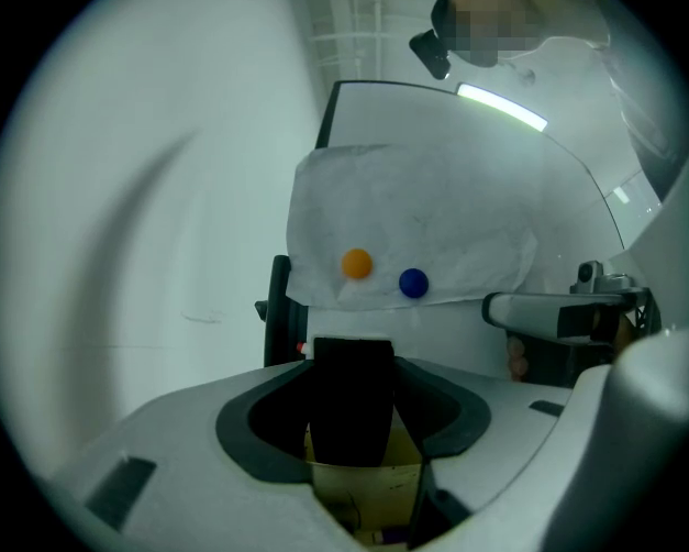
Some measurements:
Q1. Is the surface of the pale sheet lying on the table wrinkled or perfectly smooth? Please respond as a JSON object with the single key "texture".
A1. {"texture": "wrinkled"}

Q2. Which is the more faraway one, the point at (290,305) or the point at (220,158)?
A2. the point at (220,158)

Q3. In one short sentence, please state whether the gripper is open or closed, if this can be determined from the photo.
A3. The state of the gripper cannot be determined with certainty from this photo.

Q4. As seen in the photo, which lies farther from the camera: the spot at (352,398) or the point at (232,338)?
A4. the point at (232,338)

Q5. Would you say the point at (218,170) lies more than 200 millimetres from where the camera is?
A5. yes

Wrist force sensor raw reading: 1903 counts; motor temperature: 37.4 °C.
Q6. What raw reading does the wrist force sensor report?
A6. 1903 counts

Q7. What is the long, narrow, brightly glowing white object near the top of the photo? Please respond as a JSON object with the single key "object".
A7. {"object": "light"}

